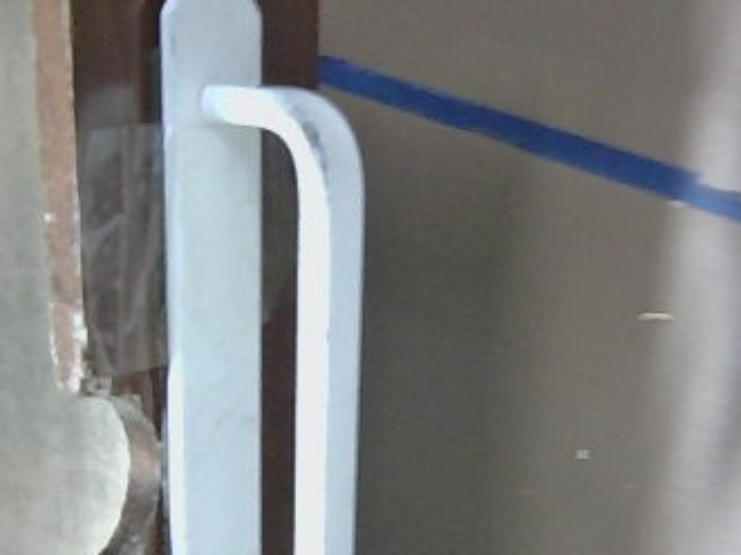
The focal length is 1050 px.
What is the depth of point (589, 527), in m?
0.35
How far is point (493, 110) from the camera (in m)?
0.34
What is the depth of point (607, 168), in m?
0.32
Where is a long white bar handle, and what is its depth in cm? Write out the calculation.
Pixel: (218, 101)
Endpoints: (166, 423), (356, 421)
Size in the image = √((356 − 166)² + (423 − 421)²) = 190 px
Actual size ≈ 3.7 cm
Depth = focal length × actual size / size in the image = 1050 × 3.7 / 190 = 20.4 cm
